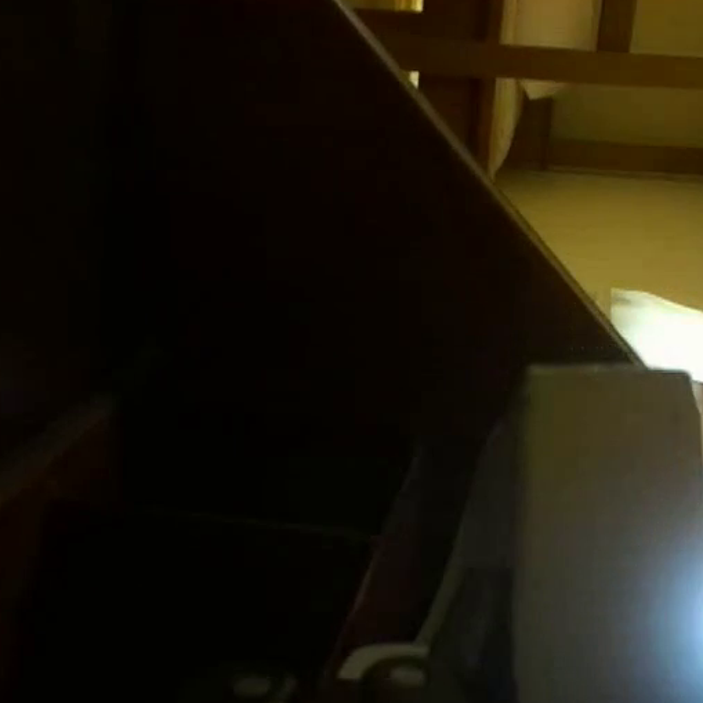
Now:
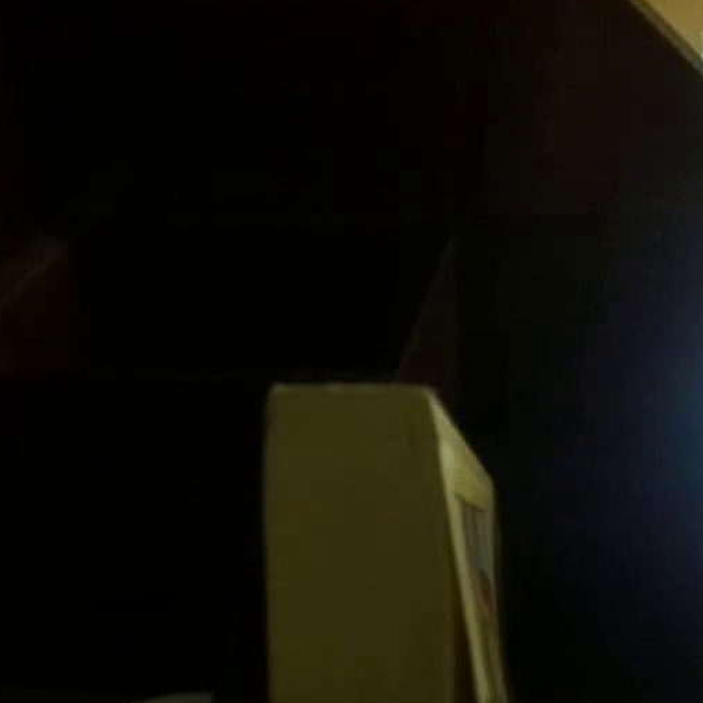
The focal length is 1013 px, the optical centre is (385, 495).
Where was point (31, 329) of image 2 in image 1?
[83, 465]
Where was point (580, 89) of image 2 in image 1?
[536, 343]
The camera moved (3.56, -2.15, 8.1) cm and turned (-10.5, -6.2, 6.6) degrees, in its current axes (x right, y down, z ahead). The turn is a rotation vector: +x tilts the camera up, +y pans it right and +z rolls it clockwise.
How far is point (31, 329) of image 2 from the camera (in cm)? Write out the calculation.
Match in image 1: (83, 465)
Lens distortion: small
Corrected for the turn = (83, 465) rotated by (10.5, 6.2, -6.6) degrees = (182, 308)
Parallax in x = 182 - 31 = 151 px
Pixels from centre = 182 - 385 = -203 px
Depth = (focal length × move right - pixels from centre × move ahead) / parallax = (1013 × 3.56 - (-203) × 8.1) / 151 = (3606.28 - (-1644.3)) / 151 = 5250.58 / 151 = 34.8 cm
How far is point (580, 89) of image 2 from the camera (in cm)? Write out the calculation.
Match in image 1: (536, 343)
Lens distortion: small
Corrected for the turn = (536, 343) rotated by (10.5, 6.2, -6.6) degrees = (629, 116)
Parallax in x = 629 - 580 = 49 px
Pixels from centre = 629 - 385 = 244 px
Depth = (focal length × move right - pixels from centre × move ahead) / parallax = (1013 × 3.56 - 244 × 8.1) / 49 = (3606.28 - 1976.4) / 49 = 1629.88 / 49 = 33.3 cm
